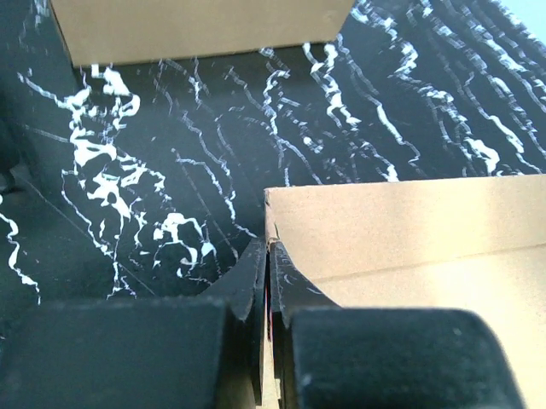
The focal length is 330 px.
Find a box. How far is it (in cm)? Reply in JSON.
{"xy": [103, 31], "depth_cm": 25.3}
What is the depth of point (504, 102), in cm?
39.1
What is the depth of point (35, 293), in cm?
19.1
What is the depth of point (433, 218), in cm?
21.3
